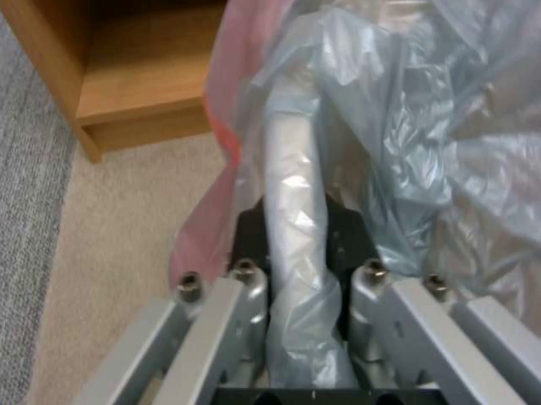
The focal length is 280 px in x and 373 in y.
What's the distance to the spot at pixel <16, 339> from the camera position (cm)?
32.6 cm

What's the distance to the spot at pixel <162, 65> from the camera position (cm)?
43.6 cm

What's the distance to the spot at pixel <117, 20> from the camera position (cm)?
48.9 cm

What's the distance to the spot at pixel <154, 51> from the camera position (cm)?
45.1 cm

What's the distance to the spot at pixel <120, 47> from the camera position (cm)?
45.5 cm

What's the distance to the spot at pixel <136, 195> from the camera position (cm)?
41.2 cm

